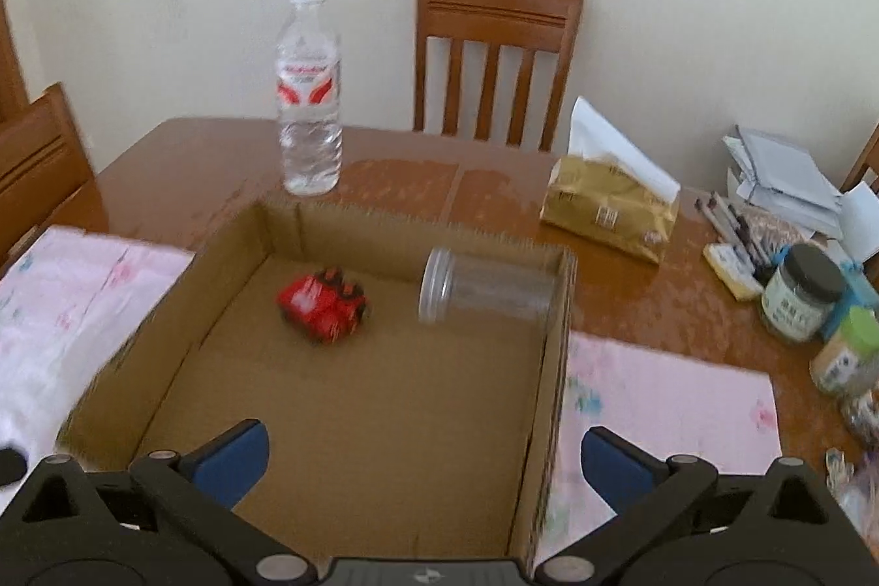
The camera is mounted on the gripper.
| larger camera distance the red toy vehicle or the tissue pack | the tissue pack |
| the red toy vehicle - width | 5.6 centimetres |
